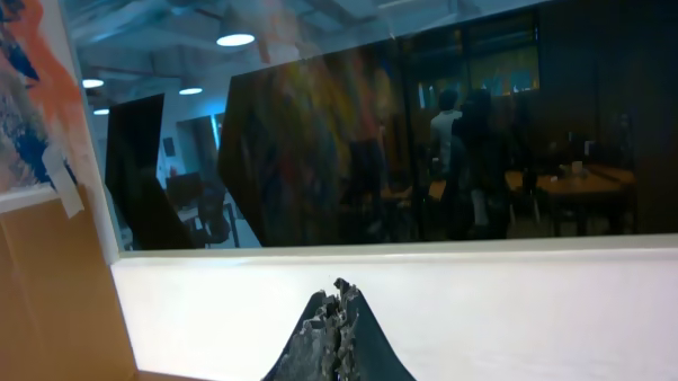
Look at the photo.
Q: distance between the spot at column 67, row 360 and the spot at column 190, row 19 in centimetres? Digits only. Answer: 95.3
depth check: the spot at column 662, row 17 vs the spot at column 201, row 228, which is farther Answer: spot at column 201, row 228
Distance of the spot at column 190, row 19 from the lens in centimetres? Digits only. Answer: 95.1
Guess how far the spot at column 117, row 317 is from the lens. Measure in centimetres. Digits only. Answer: 105.9
